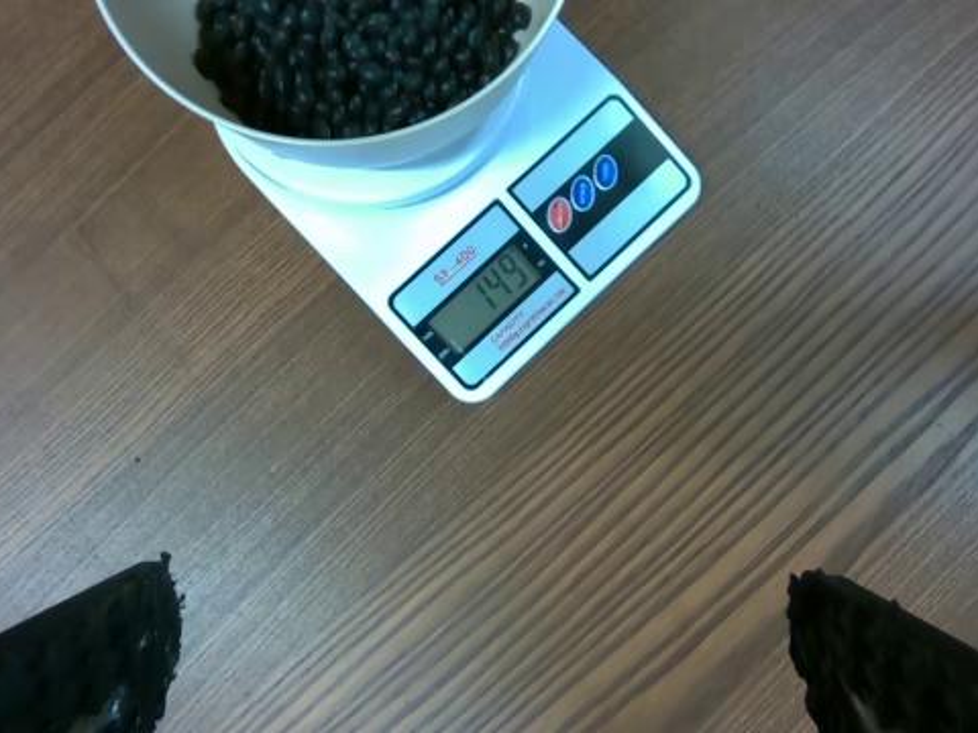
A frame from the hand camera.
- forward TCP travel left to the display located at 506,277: 211 millimetres.
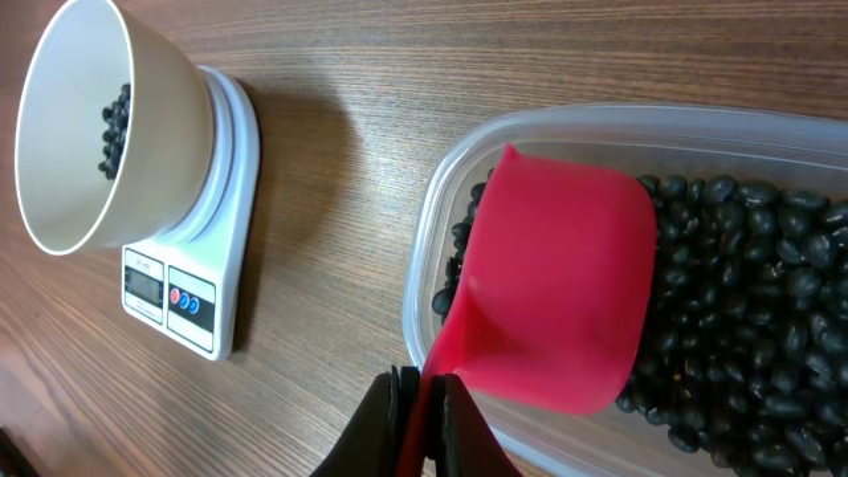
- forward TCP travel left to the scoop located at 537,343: 29 millimetres.
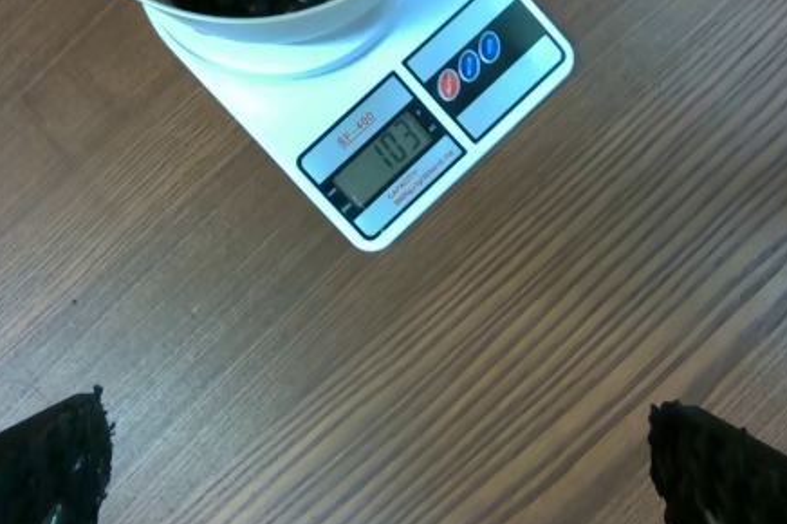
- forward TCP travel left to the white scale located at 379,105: 218 millimetres.
